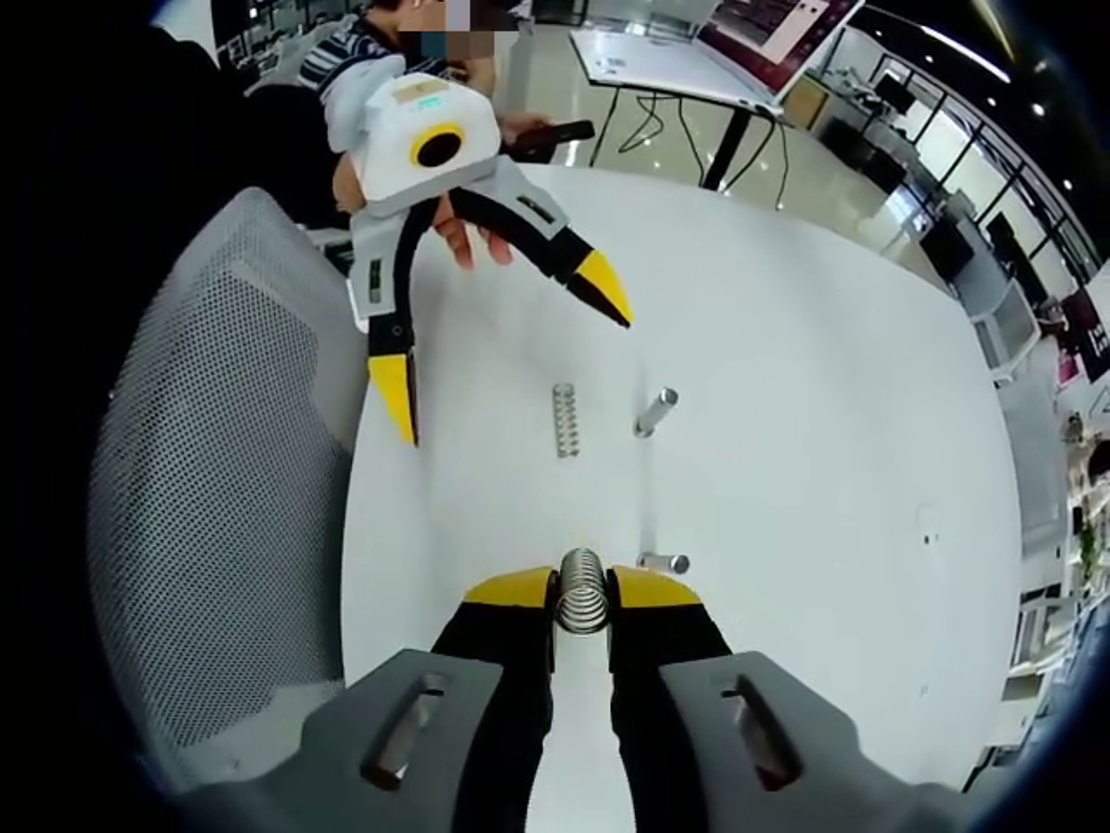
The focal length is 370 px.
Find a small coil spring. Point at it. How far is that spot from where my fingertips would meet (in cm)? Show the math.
Where the fingertips would meet: at (579, 579), depth ≈ 12.5 cm
Small coil spring: at (564, 408), depth ≈ 27.0 cm
Ahead = object depth - fingertip depth = 27.0 - 12.5 = 14.5 cm
Right of the fingertips ≈ -0.7 cm
Down from the fingertips ≈ -6.4 cm
Straight-line distance = √(ahead² + right² + down²) = √(14.5² + (-0.7)² + (-6.4)²) = 15.9 cm
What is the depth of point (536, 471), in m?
0.25
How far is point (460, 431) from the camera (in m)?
0.26
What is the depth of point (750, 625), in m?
0.22
